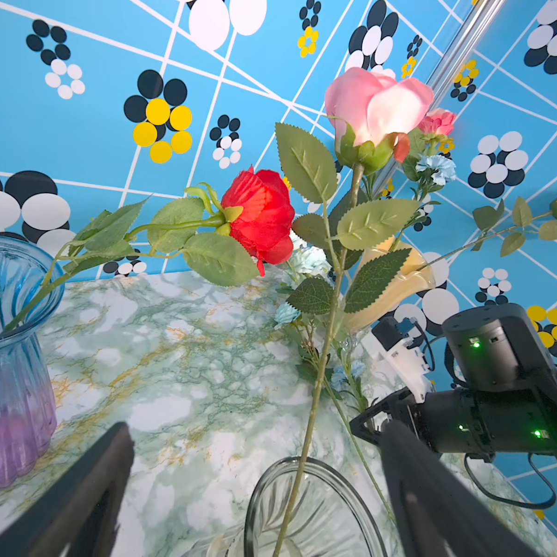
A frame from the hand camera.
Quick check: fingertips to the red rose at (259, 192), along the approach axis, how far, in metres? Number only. 0.173
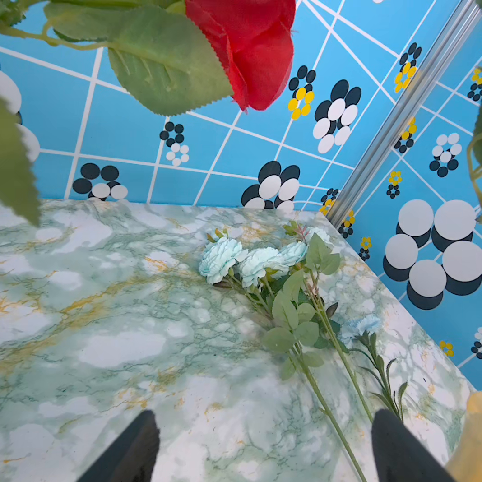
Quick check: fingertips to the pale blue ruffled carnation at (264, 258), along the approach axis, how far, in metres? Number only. 0.339
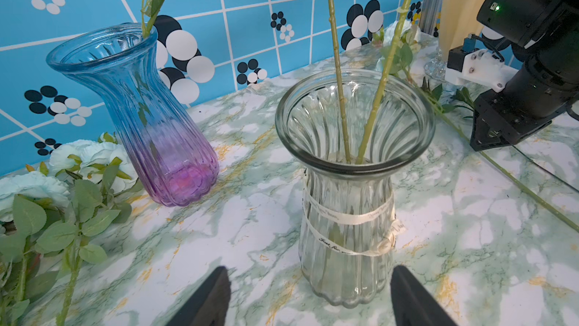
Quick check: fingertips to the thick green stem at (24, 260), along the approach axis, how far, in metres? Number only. 0.151
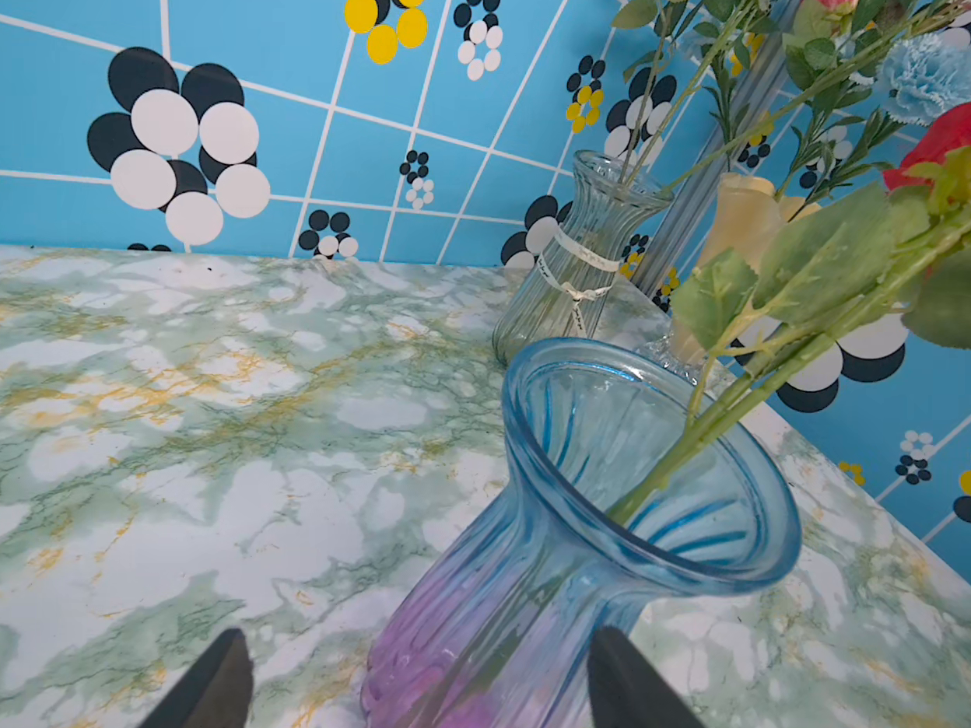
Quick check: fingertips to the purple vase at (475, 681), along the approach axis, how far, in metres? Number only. 0.071
